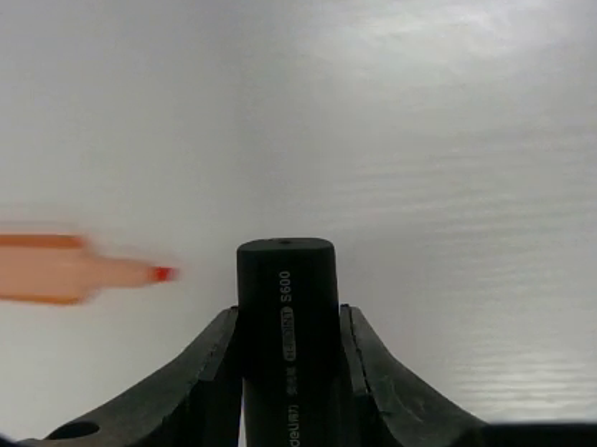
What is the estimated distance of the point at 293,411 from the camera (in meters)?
0.136

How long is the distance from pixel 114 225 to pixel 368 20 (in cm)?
12.6

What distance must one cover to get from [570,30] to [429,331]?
119 millimetres

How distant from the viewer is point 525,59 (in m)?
0.200

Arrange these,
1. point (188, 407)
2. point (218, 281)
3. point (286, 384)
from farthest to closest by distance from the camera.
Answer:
point (218, 281) → point (286, 384) → point (188, 407)

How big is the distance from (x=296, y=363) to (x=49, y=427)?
0.162 meters

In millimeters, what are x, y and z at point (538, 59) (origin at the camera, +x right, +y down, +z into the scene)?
(85, -58, 200)

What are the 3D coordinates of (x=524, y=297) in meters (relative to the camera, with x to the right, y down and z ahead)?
(0.085, 0.028, 0.209)

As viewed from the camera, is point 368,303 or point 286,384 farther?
point 368,303

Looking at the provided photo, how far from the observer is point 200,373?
3.86 inches

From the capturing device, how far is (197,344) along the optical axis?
0.378 ft

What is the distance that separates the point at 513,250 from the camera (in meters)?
0.208

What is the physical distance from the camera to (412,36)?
0.205m

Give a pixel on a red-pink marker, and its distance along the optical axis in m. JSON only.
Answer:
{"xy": [287, 373], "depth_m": 0.136}

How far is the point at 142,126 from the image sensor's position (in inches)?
8.79

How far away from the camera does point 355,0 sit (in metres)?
0.207

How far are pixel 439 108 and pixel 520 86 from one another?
29 mm

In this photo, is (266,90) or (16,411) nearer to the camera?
(266,90)
